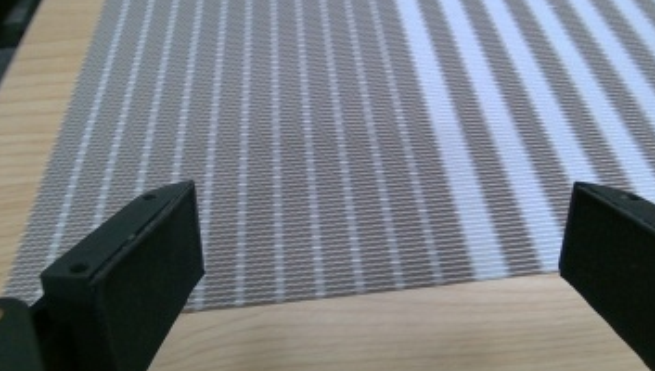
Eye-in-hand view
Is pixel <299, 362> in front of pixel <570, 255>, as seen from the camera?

no

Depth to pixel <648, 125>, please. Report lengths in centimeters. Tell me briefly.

The camera is 15.8 centimeters from pixel <648, 125>.

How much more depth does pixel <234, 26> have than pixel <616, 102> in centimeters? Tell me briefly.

The gap is 3.3 centimeters.

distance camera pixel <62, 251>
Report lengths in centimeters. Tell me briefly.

I'd estimate 14.1 centimeters.

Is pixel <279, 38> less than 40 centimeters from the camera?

yes

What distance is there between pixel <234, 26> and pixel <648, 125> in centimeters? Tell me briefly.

I'd say 19.0 centimeters.

